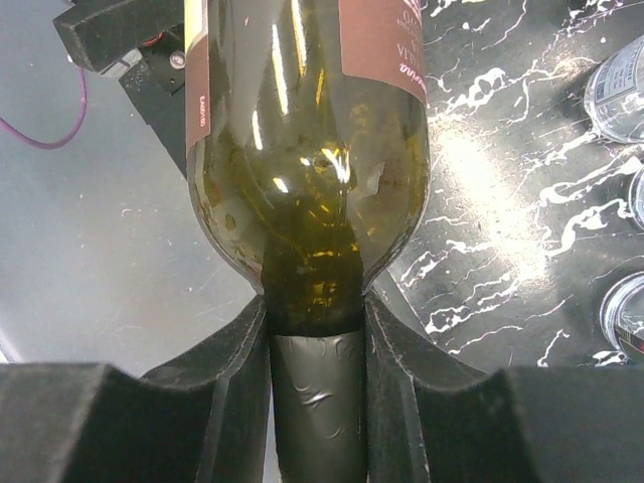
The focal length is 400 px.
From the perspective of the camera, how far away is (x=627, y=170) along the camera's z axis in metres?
0.380

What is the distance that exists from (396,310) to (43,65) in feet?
1.714

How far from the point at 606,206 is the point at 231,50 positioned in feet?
1.381

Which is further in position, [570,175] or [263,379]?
[570,175]

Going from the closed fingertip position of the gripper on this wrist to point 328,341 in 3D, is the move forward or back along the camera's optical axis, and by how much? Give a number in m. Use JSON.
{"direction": "back", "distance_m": 0.039}

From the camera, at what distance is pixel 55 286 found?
0.526 meters

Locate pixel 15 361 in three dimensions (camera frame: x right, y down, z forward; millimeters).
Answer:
(-439, 166, 557)

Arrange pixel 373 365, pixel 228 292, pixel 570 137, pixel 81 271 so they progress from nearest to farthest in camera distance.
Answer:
pixel 373 365
pixel 570 137
pixel 228 292
pixel 81 271

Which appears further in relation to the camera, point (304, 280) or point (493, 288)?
point (493, 288)

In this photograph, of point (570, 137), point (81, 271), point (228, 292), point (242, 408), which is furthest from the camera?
point (81, 271)

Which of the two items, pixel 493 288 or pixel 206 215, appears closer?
pixel 206 215

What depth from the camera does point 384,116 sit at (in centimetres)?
9.8

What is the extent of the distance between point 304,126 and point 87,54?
12.0 cm

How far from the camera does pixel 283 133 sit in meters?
0.093

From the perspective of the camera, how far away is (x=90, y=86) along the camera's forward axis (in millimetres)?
475

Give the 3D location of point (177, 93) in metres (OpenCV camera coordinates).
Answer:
(-0.168, -0.177, 0.454)

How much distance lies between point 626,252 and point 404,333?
405mm

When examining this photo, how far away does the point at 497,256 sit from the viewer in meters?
0.412

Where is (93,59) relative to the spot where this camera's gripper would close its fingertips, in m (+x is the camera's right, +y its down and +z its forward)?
(-0.092, -0.095, 0.010)

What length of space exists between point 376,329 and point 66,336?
57.2cm

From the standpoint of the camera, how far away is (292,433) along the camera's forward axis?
4.31 inches

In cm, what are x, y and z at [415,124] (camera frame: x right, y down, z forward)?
(2.5, -3.2, 10.5)

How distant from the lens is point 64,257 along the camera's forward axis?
0.516 meters

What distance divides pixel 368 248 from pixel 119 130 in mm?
473

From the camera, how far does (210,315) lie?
0.486 metres

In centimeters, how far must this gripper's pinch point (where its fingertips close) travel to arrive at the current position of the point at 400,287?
30.1

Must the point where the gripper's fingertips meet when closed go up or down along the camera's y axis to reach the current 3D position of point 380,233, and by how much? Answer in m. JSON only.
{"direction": "up", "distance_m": 0.023}
